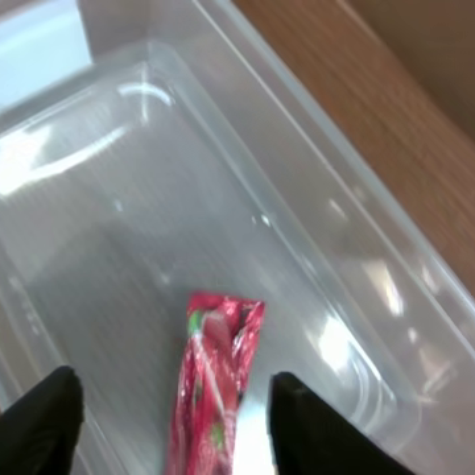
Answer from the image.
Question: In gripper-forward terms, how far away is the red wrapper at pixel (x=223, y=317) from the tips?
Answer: 142 millimetres

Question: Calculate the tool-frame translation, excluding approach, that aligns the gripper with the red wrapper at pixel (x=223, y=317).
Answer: 28 millimetres right / 85 millimetres down

